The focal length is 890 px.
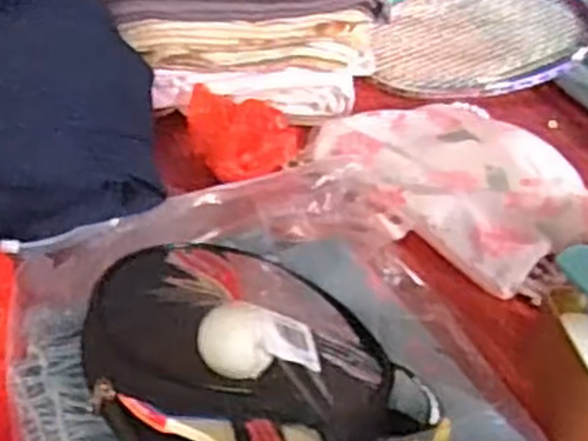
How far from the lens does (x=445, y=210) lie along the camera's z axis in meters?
0.669

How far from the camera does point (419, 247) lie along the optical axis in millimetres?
667

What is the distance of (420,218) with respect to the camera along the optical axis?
67.2cm

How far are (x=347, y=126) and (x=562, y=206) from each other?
0.564ft

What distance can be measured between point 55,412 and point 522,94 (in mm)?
569

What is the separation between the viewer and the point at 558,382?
0.540m

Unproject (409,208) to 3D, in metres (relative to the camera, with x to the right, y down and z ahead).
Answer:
(0.083, -0.008, 0.678)

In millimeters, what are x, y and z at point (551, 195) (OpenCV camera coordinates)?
(181, -18, 675)

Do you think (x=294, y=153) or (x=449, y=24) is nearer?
(x=294, y=153)

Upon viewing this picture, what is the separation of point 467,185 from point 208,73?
0.770 feet

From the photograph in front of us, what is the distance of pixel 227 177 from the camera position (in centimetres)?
70.3

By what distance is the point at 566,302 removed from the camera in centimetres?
56.7

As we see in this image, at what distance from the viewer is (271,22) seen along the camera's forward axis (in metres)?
0.773

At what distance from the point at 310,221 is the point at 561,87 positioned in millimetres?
305

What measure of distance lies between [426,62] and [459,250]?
0.277 metres

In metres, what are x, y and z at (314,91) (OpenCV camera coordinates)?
(0.016, -0.110, 0.780)

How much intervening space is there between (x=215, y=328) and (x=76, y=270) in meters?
0.191

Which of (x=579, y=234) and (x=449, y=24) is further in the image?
(x=449, y=24)

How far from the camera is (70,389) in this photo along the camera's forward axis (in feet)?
1.545

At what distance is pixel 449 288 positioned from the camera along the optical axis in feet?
2.135

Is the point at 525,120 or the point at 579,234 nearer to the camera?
the point at 579,234
